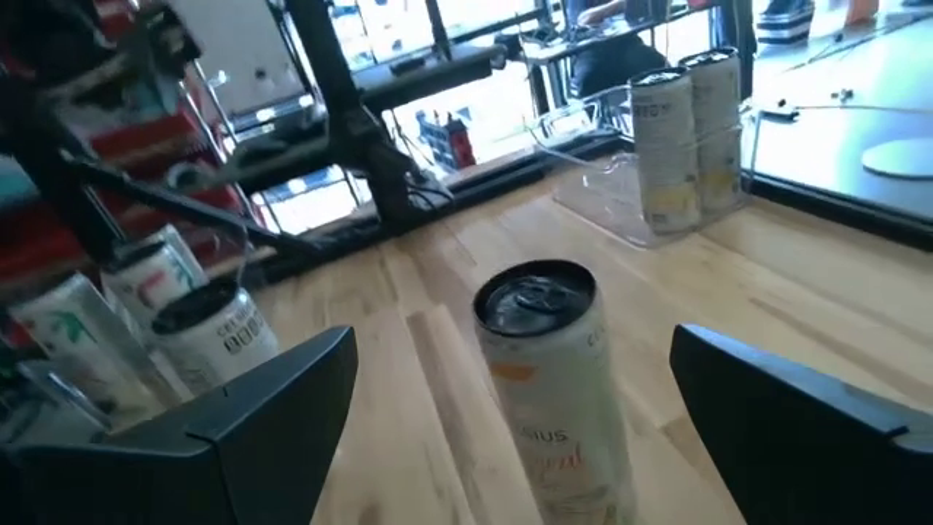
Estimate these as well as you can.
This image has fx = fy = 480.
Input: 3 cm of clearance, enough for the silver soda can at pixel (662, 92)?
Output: No.
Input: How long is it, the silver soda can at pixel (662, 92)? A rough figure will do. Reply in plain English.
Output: 16 cm or so.
